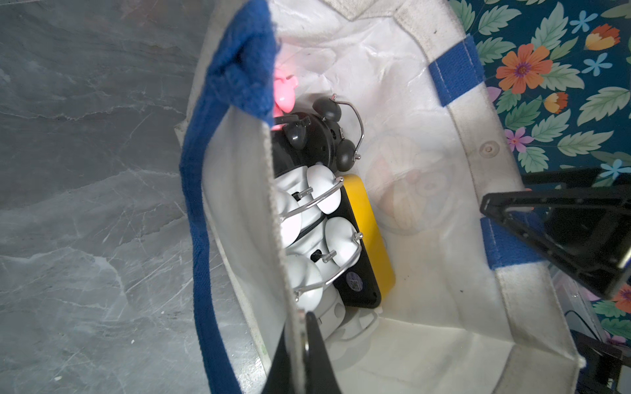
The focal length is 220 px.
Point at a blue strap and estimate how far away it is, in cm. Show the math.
Pixel: (456, 70)
Edge pixels: (445, 53), (469, 90)
Span in the image = √((469 − 445)² + (90 − 53)²) = 44 px
True span ≈ 3.4 cm
Depth = focal length × true span ÷ span in the image = 220 × 3.4 ÷ 44 = 17.0 cm
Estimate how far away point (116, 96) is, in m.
0.285
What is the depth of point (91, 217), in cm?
25.9
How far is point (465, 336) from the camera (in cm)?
22.5
